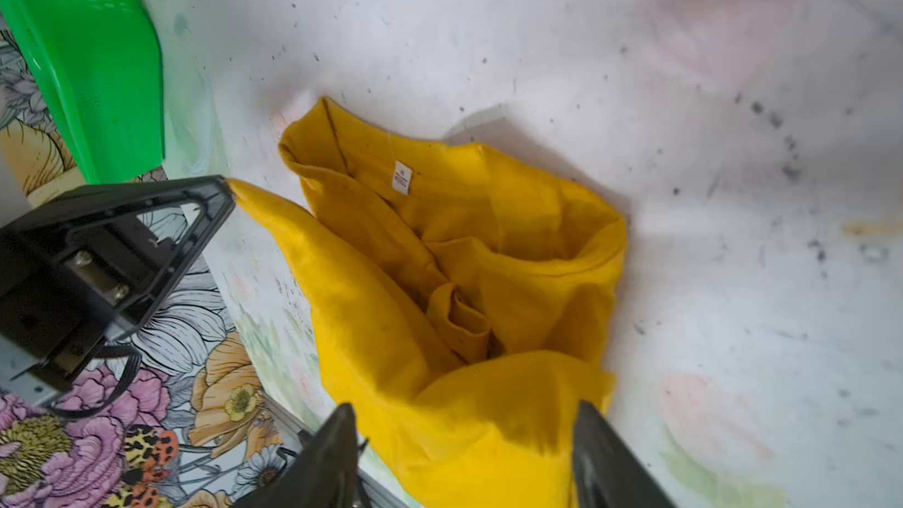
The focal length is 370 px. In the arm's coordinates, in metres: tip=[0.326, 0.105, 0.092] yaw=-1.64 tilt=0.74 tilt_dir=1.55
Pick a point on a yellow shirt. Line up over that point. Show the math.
Yellow shirt: pixel (458, 282)
Where the gripper would land: (572, 296)
Error right in the image ~ -0.060 m
Error up in the image ~ -0.028 m (measured in the arm's xy plane; from this camera angle, the point appears above the landing spot)
Image right, in the arm's axes = (cos(yaw), sin(yaw)) = (cos(-1.64), sin(-1.64)) = (-0.069, -0.998)
Image up, in the arm's axes = (-sin(yaw), cos(yaw)) = (0.998, -0.069)
Move = error right * image right + error up * image up = -0.060 * (-0.069, -0.998) + (-0.028) * (0.998, -0.069) = (-0.024, 0.062) m
New position = tip + move = (0.326, 0.105) + (-0.024, 0.062) = (0.302, 0.167) m
Distance to move = sqrt((-0.024)**2 + 0.062**2) = 0.066 m
Lined up before moving (within 0.02 m)? 0.066 >= 0.02, so no
